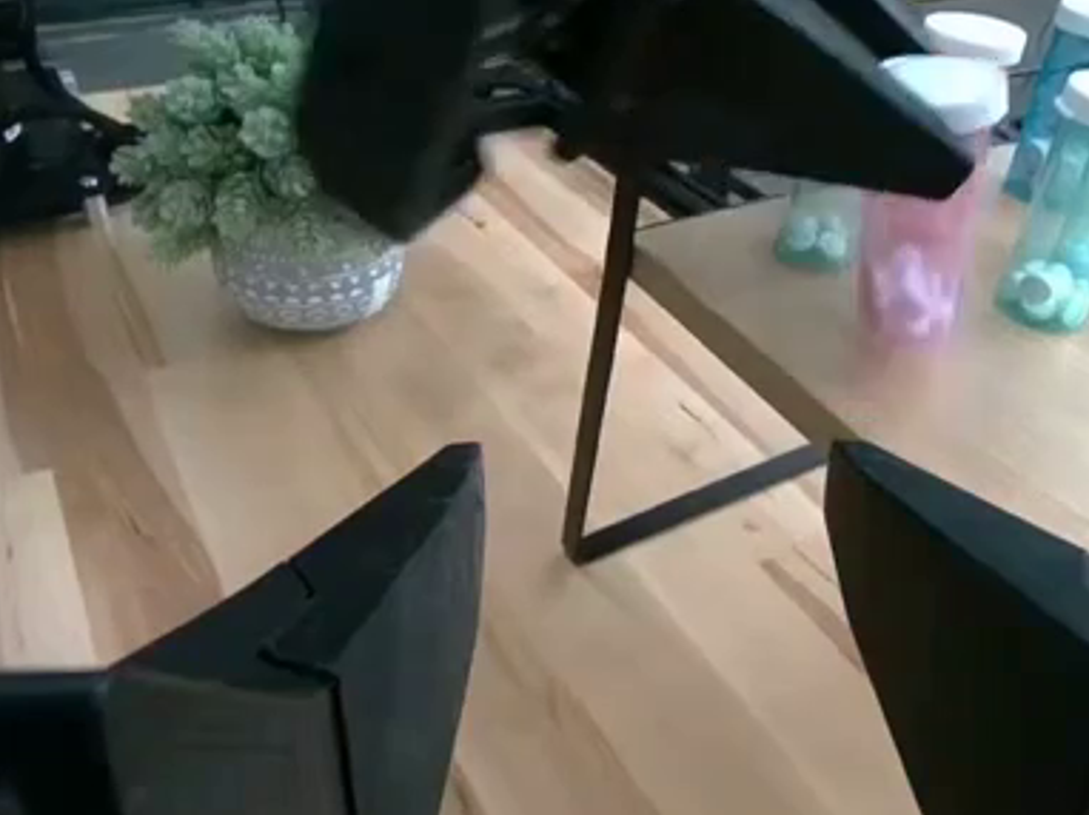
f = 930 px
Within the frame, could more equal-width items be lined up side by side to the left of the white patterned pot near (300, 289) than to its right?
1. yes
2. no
2
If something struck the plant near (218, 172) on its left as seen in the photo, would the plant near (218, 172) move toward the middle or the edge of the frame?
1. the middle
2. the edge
1
